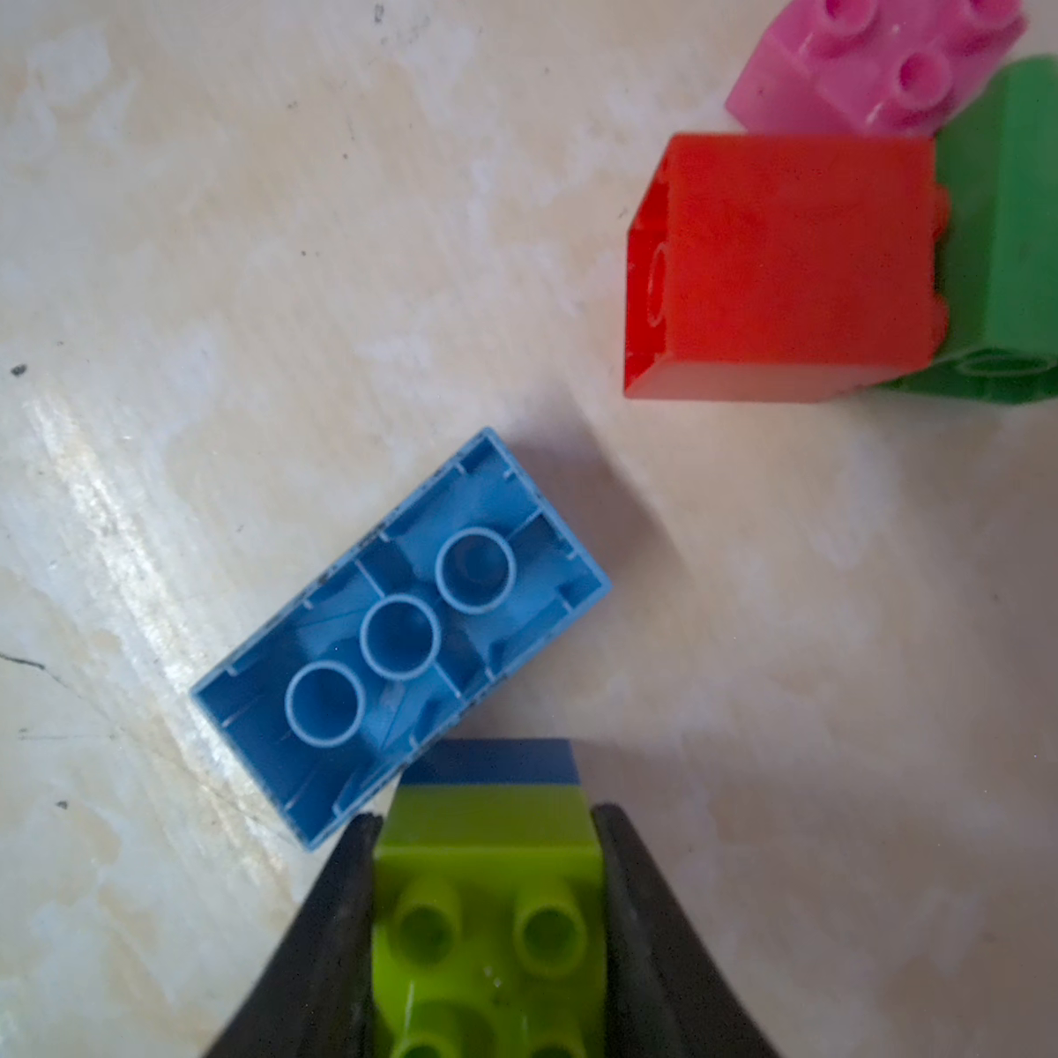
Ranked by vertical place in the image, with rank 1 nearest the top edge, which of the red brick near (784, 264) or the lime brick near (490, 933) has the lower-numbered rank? the red brick
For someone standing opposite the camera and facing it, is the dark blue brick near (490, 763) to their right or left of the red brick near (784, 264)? right
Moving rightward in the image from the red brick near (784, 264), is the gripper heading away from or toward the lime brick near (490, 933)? away from
